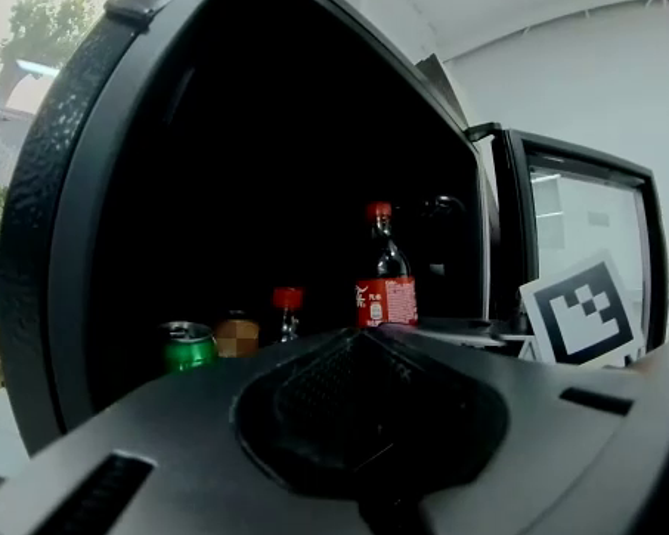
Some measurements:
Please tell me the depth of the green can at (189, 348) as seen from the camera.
It's 177 mm away.
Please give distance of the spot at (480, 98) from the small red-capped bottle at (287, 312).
Close to 2014 mm.
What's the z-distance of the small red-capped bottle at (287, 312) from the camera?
That's 218 mm.
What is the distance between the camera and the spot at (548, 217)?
The camera is 215 mm from the spot at (548, 217).
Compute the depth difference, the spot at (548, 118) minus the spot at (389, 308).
Depth difference is 629 mm.
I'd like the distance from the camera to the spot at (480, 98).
Estimated at 1184 mm.
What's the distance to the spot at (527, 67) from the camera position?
That's 838 mm.
